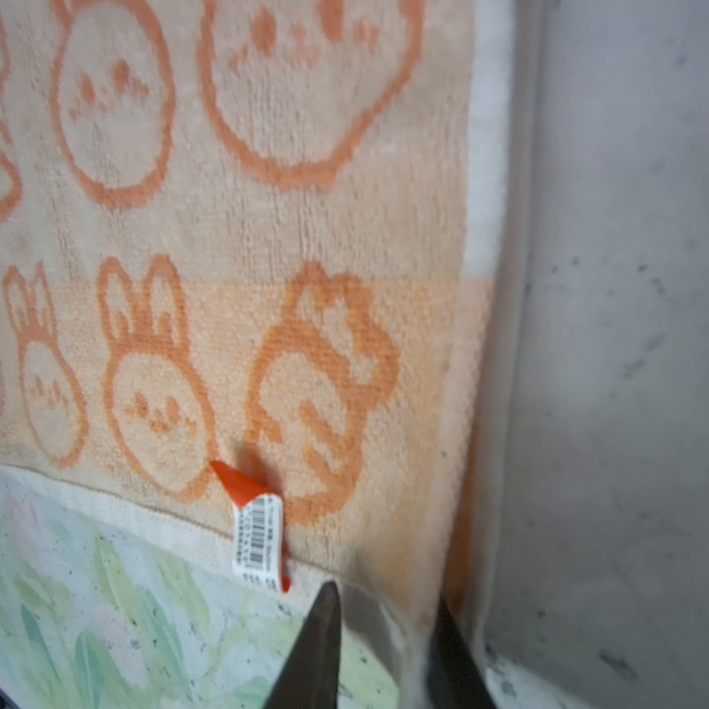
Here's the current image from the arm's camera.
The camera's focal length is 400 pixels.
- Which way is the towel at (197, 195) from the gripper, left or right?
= left
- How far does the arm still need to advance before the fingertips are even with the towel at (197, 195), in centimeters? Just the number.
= 4.5
